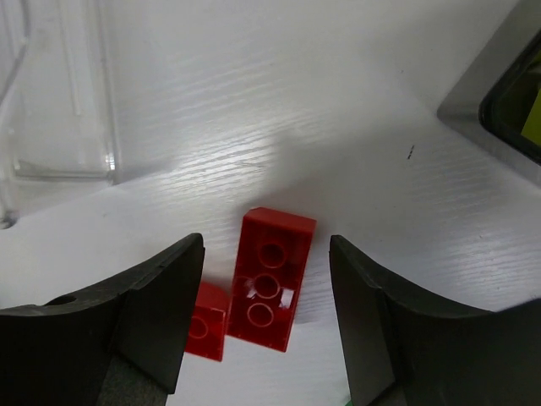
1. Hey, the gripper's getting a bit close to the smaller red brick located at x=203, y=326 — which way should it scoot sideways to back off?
Right.
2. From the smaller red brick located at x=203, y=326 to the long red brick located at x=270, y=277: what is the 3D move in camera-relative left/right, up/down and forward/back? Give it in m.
0.034 m to the right; 0.027 m up; 0.012 m back.
